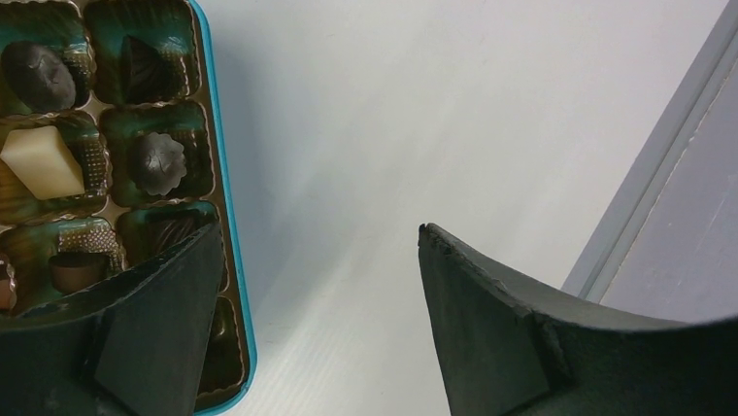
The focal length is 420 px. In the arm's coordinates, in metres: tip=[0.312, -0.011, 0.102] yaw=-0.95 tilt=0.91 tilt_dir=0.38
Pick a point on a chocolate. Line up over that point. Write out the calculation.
Chocolate: at (36, 71)
Where the gripper would land: (272, 211)
Error right in the picture ≈ -0.104 m
Error up in the picture ≈ 0.064 m
Picture right, in the arm's axes = (cos(yaw), sin(yaw)) = (cos(-0.95), sin(-0.95)) = (0.582, -0.813)
Picture up, in the arm's axes = (-sin(yaw), cos(yaw)) = (0.813, 0.582)
Move = error right · picture right + error up · picture up = -0.104 · (0.582, -0.813) + 0.064 · (0.813, 0.582) = (-0.008, 0.122) m
Target = tip + move = (0.312, -0.011) + (-0.008, 0.122) = (0.304, 0.111) m
Length of the move = √((-0.008)² + 0.122²) = 0.122 m
Lined up before moving (within 0.02 m)? 0.122 ≥ 0.02, so no
